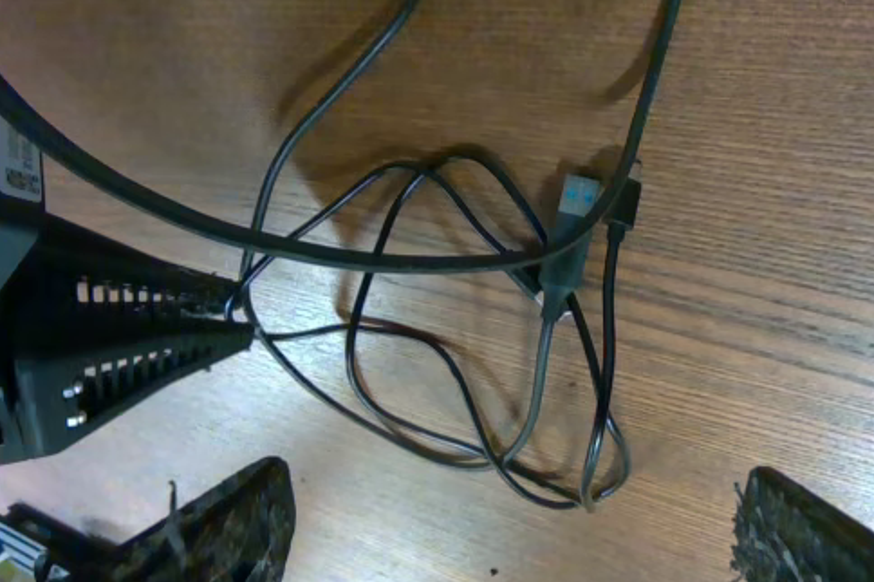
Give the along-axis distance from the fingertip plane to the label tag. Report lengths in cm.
7.5 cm.
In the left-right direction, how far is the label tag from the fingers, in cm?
Left by 12.8 cm.
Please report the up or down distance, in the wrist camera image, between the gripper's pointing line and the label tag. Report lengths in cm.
Up by 3.8 cm.
